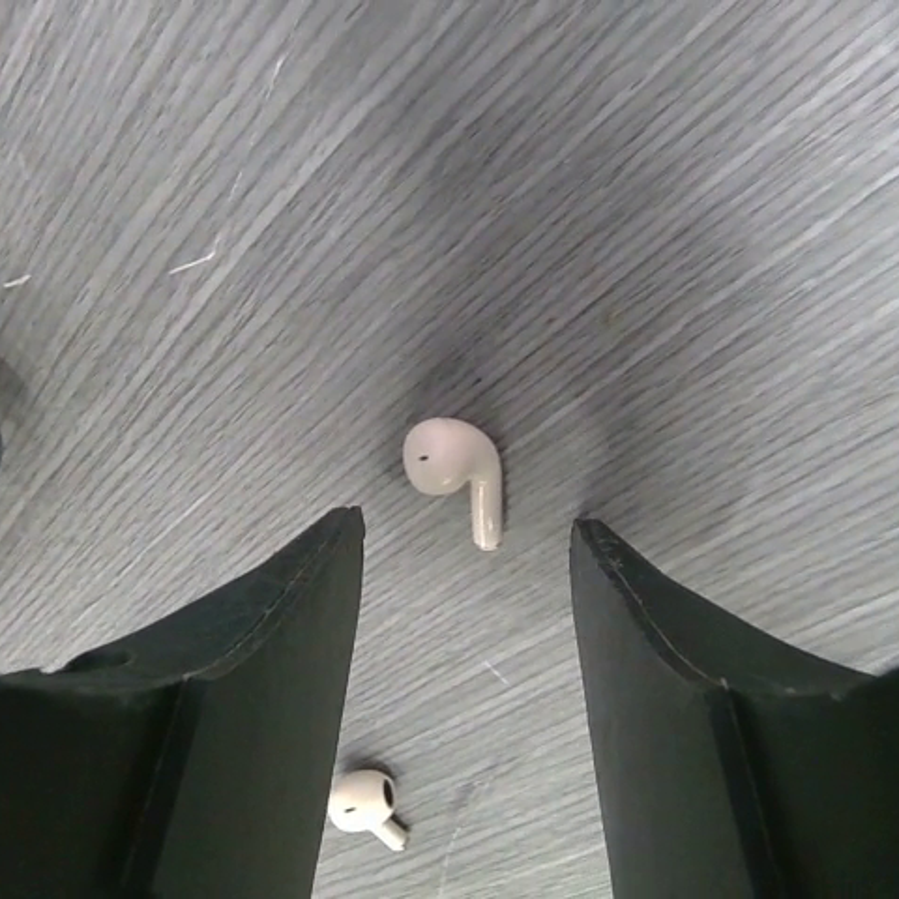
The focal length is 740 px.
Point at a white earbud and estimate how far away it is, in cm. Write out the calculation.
Pixel: (364, 795)
Endpoints: (364, 830), (385, 776)
Size in the image = √((385 − 364)² + (830 − 776)²) = 58 px
Real size ≈ 1.6 cm
Depth = focal length × real size / size in the image = 740 × 1.6 / 58 = 20.4 cm
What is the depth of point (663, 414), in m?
0.137
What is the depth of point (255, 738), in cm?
8.1
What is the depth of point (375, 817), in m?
0.199
